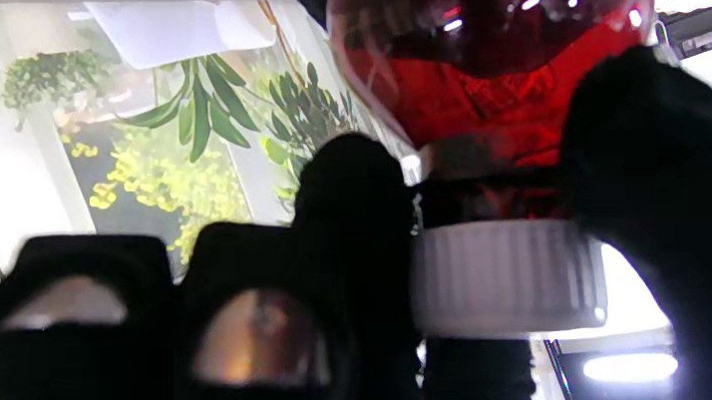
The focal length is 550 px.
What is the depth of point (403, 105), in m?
0.091
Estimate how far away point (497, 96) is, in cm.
8.5
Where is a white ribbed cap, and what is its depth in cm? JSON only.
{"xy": [507, 273], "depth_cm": 7.7}
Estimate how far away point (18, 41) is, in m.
0.470
